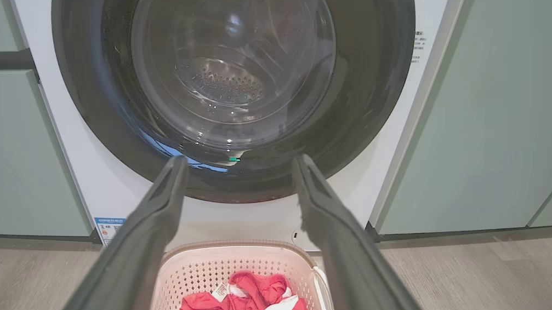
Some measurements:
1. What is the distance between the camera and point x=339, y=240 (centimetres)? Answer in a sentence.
The image puts point x=339, y=240 at a depth of 7.6 cm.
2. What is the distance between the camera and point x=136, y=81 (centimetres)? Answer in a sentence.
The image puts point x=136, y=81 at a depth of 39.7 cm.
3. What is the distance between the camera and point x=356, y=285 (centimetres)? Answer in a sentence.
The image puts point x=356, y=285 at a depth of 6.7 cm.
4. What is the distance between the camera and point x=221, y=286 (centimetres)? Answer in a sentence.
The image puts point x=221, y=286 at a depth of 57.4 cm.
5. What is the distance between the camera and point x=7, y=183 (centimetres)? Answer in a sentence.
The image puts point x=7, y=183 at a depth of 47.2 cm.
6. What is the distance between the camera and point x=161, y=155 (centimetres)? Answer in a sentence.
The image puts point x=161, y=155 at a depth of 44.2 cm.
